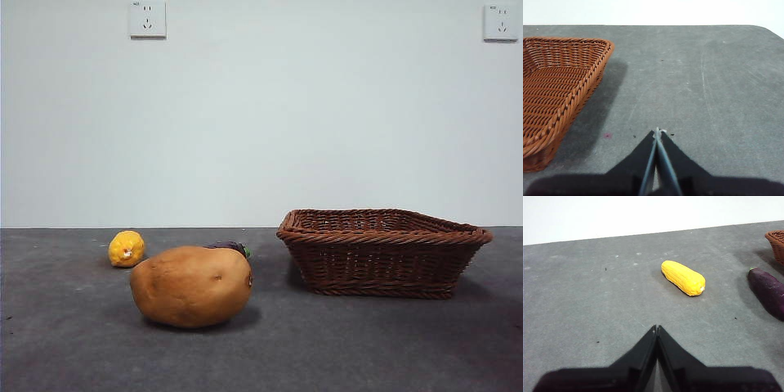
Query: Is the basket at (x=548, y=95) within a radius of 20 cm around the gripper fingertips?
Result: no
